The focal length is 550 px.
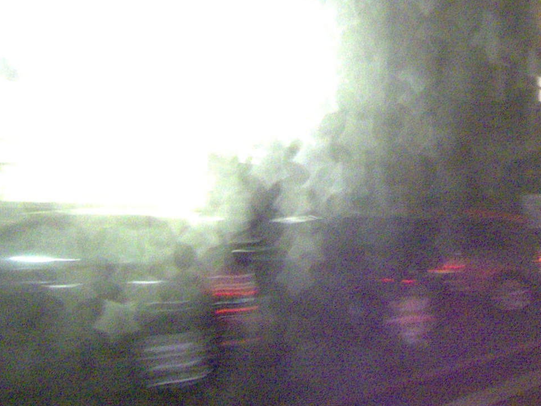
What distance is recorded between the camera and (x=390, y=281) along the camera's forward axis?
639 cm

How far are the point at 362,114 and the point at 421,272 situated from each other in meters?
12.8

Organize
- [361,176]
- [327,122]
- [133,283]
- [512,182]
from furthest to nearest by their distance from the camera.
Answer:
[327,122]
[361,176]
[512,182]
[133,283]

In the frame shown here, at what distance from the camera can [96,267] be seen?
15.3ft

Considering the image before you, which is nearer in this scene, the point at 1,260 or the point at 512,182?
the point at 1,260

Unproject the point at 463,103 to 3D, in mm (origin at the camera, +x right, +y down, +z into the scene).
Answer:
(7178, -3557, 20380)

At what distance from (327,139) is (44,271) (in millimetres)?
16117

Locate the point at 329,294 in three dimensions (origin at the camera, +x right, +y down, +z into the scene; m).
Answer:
(0.69, 1.03, 6.40)

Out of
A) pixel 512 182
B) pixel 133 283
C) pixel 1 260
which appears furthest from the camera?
pixel 512 182

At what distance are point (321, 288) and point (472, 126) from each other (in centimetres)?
1641

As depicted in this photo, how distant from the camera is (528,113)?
20.4 metres

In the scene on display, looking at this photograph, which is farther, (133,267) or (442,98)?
(442,98)

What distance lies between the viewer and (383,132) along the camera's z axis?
58.7 feet

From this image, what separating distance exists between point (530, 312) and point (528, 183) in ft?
27.6

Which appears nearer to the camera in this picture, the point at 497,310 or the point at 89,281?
the point at 89,281

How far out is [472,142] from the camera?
20.9m

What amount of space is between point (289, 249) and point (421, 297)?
1659 mm

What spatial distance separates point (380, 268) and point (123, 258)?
120 inches

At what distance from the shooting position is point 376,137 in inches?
714

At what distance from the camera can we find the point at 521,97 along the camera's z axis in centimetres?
1973

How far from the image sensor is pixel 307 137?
2046cm

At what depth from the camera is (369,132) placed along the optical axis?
18.4m

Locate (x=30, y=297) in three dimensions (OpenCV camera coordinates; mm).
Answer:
(-1986, 761, 4704)
